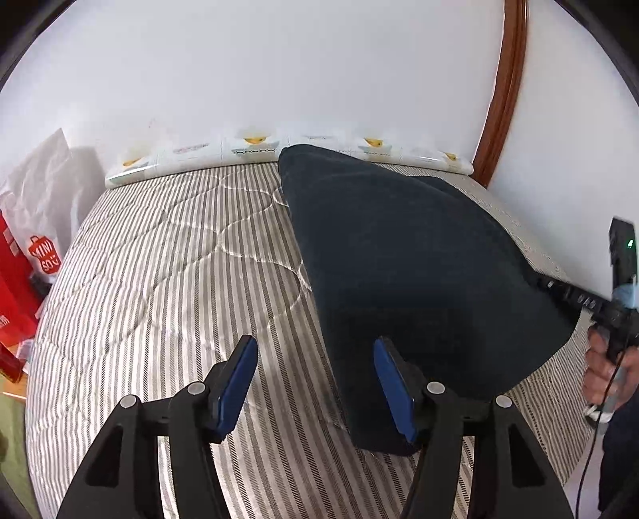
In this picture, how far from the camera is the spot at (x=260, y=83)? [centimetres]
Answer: 36.7 centimetres
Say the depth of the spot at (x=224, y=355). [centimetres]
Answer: 15.5 centimetres
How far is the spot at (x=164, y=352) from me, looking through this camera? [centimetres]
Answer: 14.8 centimetres
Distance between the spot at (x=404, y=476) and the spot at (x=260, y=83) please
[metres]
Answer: 0.590 metres
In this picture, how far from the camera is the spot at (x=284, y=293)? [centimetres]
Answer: 19.8 centimetres
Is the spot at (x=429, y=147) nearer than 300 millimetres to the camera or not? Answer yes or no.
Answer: No
